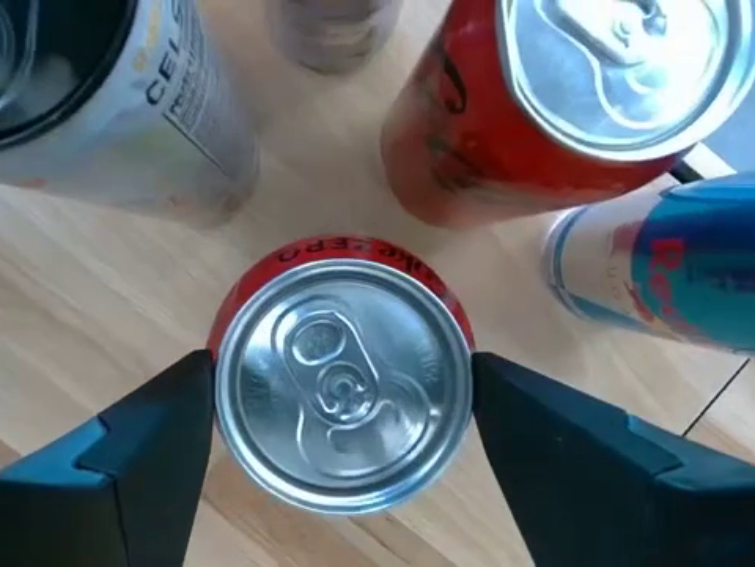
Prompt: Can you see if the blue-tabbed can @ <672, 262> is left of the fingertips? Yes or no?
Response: no

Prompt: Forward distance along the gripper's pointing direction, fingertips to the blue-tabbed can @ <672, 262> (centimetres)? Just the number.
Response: 4.5

